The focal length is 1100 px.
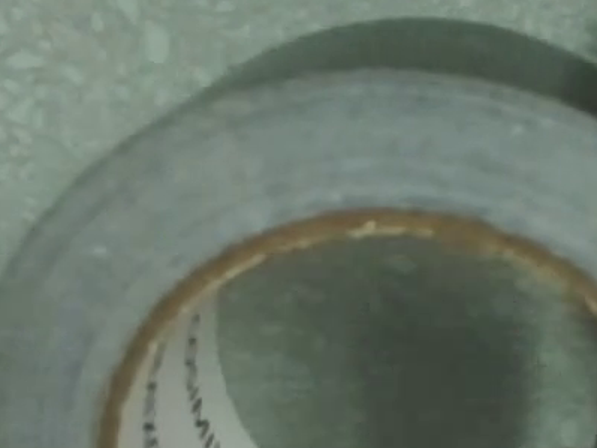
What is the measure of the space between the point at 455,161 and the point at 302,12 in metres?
0.102

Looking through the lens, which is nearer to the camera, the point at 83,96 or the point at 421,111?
the point at 421,111

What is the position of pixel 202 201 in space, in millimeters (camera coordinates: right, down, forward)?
(-12, -3, 152)

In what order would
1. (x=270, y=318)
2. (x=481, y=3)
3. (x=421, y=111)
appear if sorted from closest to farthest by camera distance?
(x=421, y=111), (x=481, y=3), (x=270, y=318)

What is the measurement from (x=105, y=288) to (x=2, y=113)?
10.9 centimetres

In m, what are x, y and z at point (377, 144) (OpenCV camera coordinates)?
(0.011, -0.010, 0.146)

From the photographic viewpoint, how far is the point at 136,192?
0.505 feet

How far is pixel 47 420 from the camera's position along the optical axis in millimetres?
162

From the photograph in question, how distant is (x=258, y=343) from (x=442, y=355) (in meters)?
0.043

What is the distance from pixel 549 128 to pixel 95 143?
0.136 m

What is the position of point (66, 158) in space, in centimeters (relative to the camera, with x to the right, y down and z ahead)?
(-4.9, -1.4, 25.6)

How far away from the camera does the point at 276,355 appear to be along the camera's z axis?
0.264 metres

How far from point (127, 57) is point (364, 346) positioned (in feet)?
0.271

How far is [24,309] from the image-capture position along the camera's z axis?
0.160 m

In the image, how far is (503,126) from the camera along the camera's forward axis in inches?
5.63

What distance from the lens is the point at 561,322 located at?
25.2cm

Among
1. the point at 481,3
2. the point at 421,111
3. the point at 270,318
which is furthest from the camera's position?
the point at 270,318

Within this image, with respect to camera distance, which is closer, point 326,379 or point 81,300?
point 81,300

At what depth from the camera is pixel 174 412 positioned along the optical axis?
19.4cm

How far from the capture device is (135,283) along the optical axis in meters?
0.156

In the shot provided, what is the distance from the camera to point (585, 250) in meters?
0.143

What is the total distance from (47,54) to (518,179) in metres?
0.136
